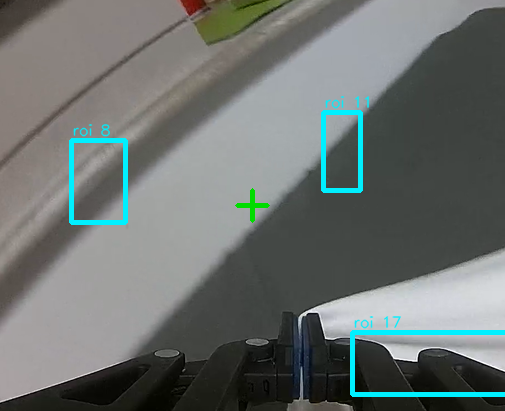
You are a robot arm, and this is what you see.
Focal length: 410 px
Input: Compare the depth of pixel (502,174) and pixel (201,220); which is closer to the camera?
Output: Pixel (502,174)
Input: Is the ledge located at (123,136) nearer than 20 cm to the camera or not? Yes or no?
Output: No
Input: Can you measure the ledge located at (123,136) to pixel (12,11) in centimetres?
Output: Approximately 14 cm
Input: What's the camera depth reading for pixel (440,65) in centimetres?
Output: Approximately 46 cm
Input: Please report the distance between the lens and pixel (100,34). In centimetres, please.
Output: Approximately 29 cm
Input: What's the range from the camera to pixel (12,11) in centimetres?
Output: Approximately 25 cm
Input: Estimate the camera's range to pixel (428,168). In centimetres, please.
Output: Approximately 34 cm
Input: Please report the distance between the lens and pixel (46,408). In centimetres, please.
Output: Approximately 7 cm
